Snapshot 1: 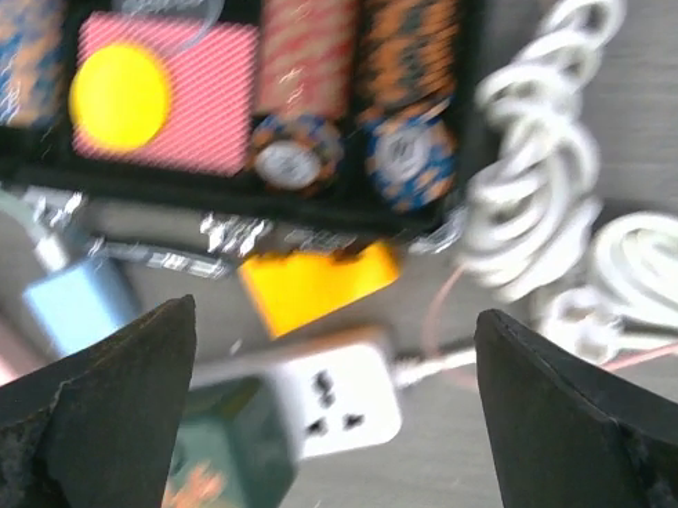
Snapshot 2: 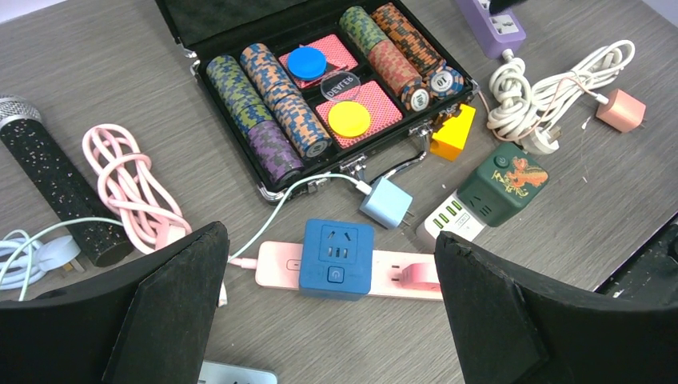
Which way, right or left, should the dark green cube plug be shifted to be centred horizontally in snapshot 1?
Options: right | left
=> right
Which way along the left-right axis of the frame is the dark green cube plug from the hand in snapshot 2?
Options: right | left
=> right
